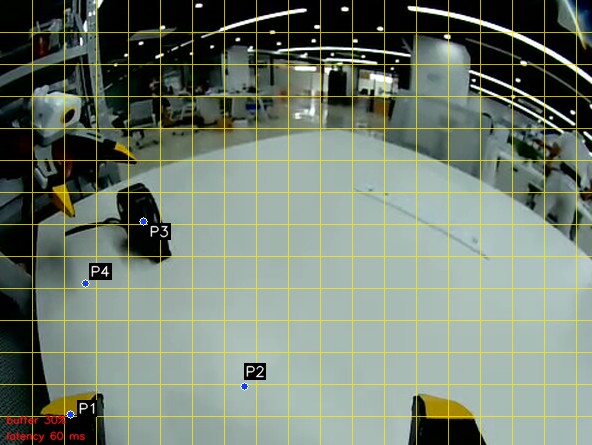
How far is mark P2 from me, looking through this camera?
181 mm
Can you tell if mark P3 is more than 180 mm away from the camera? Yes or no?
yes
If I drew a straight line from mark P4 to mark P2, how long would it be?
254 mm
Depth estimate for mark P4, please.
259 mm
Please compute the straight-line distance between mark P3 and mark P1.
281 mm
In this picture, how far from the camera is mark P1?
53 mm
